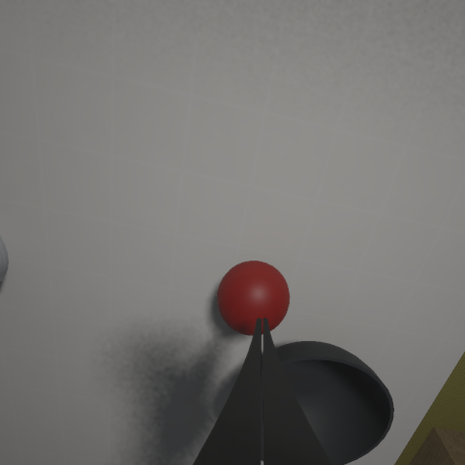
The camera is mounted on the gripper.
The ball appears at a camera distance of 17.6 centimetres.
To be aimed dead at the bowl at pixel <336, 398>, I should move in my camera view down.
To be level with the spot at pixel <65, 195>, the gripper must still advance 8.9 centimetres.
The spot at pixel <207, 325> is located 12.4 centimetres from the end effector's fingertips.
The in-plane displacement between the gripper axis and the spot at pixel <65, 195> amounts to 15.5 centimetres left and 5.2 centimetres up.
